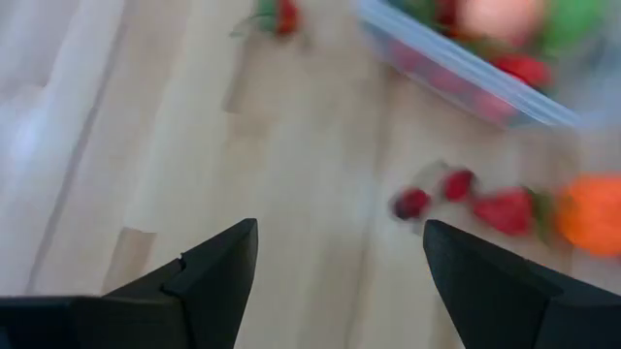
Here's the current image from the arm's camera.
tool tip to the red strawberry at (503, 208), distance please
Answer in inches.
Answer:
5.6in.
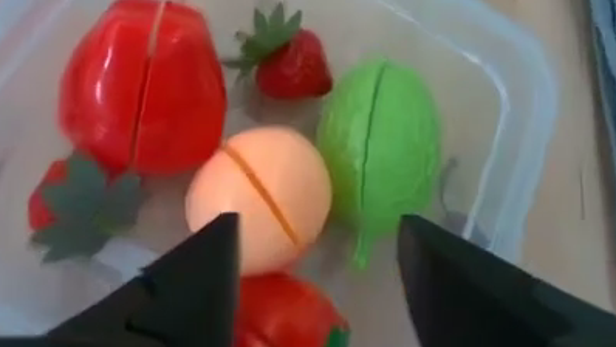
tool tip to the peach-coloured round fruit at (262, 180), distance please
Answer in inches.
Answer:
1.9in.
